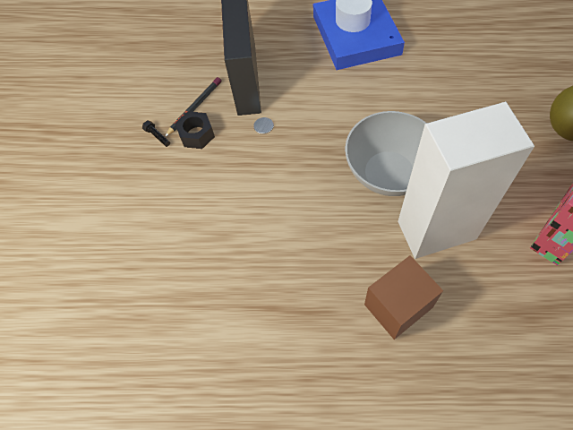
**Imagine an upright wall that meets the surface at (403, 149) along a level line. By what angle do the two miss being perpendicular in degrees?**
52 degrees.

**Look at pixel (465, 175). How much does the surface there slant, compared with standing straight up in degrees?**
0 degrees.

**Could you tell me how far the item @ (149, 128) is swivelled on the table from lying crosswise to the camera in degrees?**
46 degrees.

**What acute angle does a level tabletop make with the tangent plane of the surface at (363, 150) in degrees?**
56 degrees.

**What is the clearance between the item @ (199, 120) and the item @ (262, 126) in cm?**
5 centimeters.

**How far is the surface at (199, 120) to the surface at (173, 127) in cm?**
3 centimeters.

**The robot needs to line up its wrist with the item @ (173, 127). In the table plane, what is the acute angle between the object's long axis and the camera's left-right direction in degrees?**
56 degrees.

